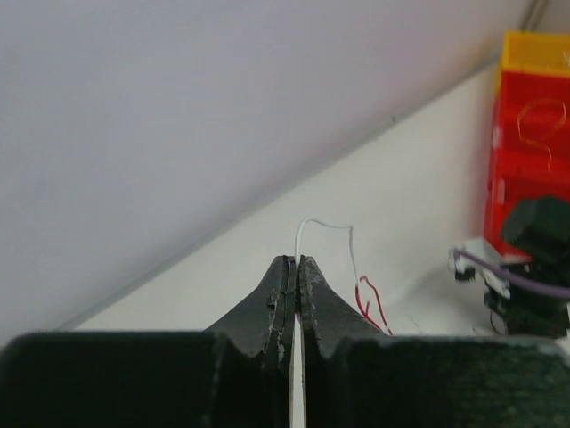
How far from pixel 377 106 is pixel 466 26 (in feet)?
0.745

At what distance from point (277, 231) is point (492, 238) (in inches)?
13.77

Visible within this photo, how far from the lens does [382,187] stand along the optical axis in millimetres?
709

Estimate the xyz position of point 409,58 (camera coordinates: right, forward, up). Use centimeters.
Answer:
(22.6, 69.2, 28.3)

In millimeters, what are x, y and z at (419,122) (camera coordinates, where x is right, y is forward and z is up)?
(274, 779, 187)

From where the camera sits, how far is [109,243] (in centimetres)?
60.6

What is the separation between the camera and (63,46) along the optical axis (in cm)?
37.4

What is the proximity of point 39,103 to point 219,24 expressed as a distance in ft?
0.685

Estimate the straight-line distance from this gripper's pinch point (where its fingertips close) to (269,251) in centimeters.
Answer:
53.1

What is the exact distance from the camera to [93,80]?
413 mm

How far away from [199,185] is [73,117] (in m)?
0.225

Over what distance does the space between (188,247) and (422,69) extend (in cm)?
56.0

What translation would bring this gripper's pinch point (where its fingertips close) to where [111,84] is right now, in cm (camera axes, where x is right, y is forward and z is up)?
(-19.4, 27.8, 15.9)

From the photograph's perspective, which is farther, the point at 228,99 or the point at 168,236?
the point at 168,236

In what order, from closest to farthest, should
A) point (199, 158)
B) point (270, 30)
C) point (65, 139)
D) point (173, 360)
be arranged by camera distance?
point (173, 360) → point (65, 139) → point (270, 30) → point (199, 158)

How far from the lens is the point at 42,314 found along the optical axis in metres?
0.631

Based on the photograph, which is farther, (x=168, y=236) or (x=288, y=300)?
(x=168, y=236)

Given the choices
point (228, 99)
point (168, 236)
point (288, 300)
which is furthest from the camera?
point (168, 236)

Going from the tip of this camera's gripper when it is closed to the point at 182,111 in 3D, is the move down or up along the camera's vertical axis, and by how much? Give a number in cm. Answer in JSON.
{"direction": "up", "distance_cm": 15.0}

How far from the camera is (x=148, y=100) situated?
0.467m

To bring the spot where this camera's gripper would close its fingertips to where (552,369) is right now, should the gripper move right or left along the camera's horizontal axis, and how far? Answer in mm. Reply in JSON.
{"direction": "right", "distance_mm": 17}

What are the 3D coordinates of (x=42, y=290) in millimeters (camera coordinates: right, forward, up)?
(-367, 595, -115)

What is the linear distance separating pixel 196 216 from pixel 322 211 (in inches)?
8.76

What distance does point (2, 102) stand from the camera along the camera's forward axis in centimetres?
38.0

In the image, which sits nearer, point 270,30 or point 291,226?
point 270,30

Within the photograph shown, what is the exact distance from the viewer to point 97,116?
44.5cm

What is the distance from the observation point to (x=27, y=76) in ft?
1.229
